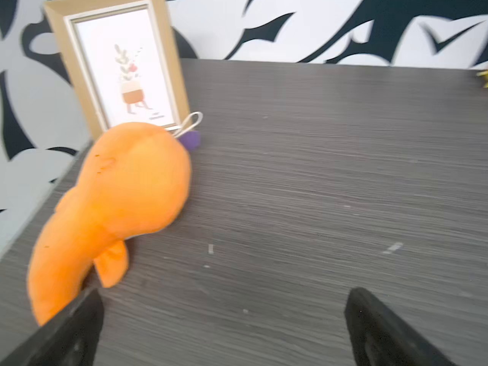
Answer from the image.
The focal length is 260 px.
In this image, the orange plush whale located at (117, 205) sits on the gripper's left.
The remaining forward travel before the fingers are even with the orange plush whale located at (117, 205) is 0.14 m.
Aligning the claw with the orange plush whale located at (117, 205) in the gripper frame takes 0.10 m to the left and 0.06 m down.
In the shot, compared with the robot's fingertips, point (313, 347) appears lower.
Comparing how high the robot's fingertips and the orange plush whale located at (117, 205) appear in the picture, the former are lower.
